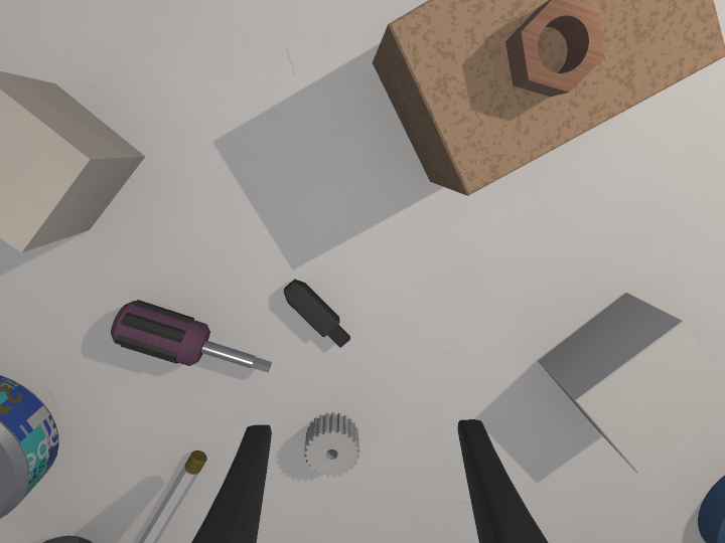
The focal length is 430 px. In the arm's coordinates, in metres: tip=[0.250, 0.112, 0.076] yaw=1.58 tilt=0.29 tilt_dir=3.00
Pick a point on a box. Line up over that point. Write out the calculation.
Box: pixel (508, 123)
Spot straight below the gripper: (351, 294)
Error right in the picture ≈ 0.058 m
Error up in the picture ≈ 0.089 m
Picture right, in the arm's axes = (cos(yaw), sin(yaw)) = (cos(1.58), sin(1.58)) = (-0.009, 1.000)
Picture up, in the arm's axes = (-sin(yaw), cos(yaw)) = (-1.000, -0.009)
Move = error right · picture right + error up · picture up = 0.058 · (-0.009, 1.000) + 0.089 · (-1.000, -0.009) = (-0.090, 0.057) m
Target = tip + move = (0.250, 0.112) + (-0.090, 0.057) = (0.160, 0.169) m
Distance to move = √((-0.090)² + 0.057²) = 0.107 m
Lined up already (within 0.02 m)? 0.107 ≥ 0.02, so no
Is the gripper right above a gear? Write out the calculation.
Gear: pixel (331, 444)
Spot straight below the gripper: (351, 294)
Error right in the picture ≈ -0.015 m
Error up in the picture ≈ -0.088 m
Picture right, in the arm's axes = (cos(yaw), sin(yaw)) = (cos(1.58), sin(1.58)) = (-0.009, 1.000)
Picture up, in the arm's axes = (-sin(yaw), cos(yaw)) = (-1.000, -0.009)
Move = error right · picture right + error up · picture up = -0.015 · (-0.009, 1.000) + (-0.088) · (-1.000, -0.009) = (0.088, -0.014) m
Target = tip + move = (0.250, 0.112) + (0.088, -0.014) = (0.338, 0.098) m
Distance to move = √(0.088² + (-0.014)²) = 0.089 m
Lined up (within 0.02 m)? 0.089 ≥ 0.02, so no
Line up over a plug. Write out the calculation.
Plug: pixel (315, 312)
Spot straight below the gripper: (351, 294)
Error right in the picture ≈ -0.021 m
Error up in the picture ≈ -0.006 m
Picture right, in the arm's axes = (cos(yaw), sin(yaw)) = (cos(1.58), sin(1.58)) = (-0.009, 1.000)
Picture up, in the arm's axes = (-sin(yaw), cos(yaw)) = (-1.000, -0.009)
Move = error right · picture right + error up · picture up = -0.021 · (-0.009, 1.000) + (-0.006) · (-1.000, -0.009) = (0.006, -0.021) m
Target = tip + move = (0.250, 0.112) + (0.006, -0.021) = (0.256, 0.091) m
Distance to move = √(0.006² + (-0.021)²) = 0.022 m
Lined up already (within 0.02 m)? 0.022 ≥ 0.02, so no
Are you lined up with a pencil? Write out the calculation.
Pencil: pixel (174, 497)
Spot straight below the gripper: (351, 294)
Error right in the picture ≈ -0.116 m
Error up in the picture ≈ -0.128 m
Picture right, in the arm's axes = (cos(yaw), sin(yaw)) = (cos(1.58), sin(1.58)) = (-0.009, 1.000)
Picture up, in the arm's axes = (-sin(yaw), cos(yaw)) = (-1.000, -0.009)
Move = error right · picture right + error up · picture up = -0.116 · (-0.009, 1.000) + (-0.128) · (-1.000, -0.009) = (0.129, -0.115) m
Target = tip + move = (0.250, 0.112) + (0.129, -0.115) = (0.379, -0.003) m
Distance to move = √(0.129² + (-0.115)²) = 0.173 m
Lined up (within 0.02 m)? 0.173 ≥ 0.02, so no
